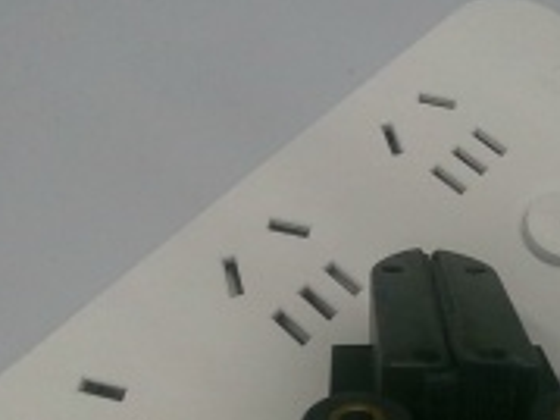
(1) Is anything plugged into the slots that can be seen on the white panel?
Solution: No, the visible slots are empty.
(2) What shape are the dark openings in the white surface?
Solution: They are narrow rectangles.
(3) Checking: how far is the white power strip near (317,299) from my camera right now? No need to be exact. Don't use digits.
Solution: twelve centimetres
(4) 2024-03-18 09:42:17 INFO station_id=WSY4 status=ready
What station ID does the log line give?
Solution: WSY4
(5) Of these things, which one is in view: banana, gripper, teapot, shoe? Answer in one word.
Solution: Gripper
